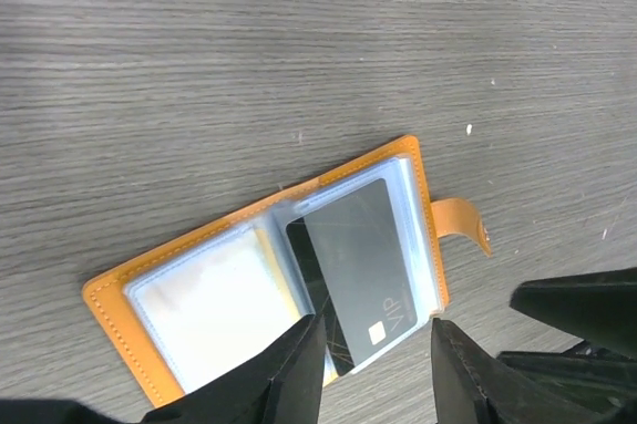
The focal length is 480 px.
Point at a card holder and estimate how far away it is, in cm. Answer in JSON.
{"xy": [186, 320], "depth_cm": 18.8}
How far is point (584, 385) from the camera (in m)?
0.144
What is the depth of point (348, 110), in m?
0.214
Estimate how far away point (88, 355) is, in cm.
17.8
